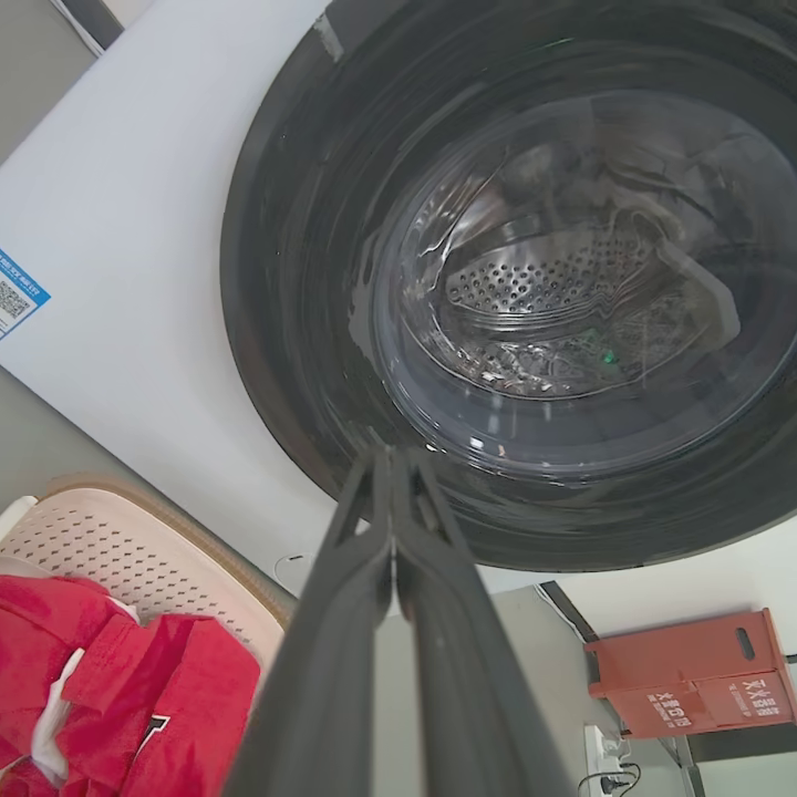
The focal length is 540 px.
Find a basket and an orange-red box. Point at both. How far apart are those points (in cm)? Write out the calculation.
Basket: at (81, 544), depth ≈ 41.4 cm
Orange-red box: at (687, 671), depth ≈ 133.2 cm
Difference in the image plane ≈ 114.0 cm
Depth difference = 133.2 - 41.4 = 91.8 cm
Straight-line distance = √(difference in the image plane² + depth difference²) = √(114.0² + 91.8²) = 146.4 cm
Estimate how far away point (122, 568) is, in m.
0.432
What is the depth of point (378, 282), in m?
0.379
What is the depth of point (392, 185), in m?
0.332
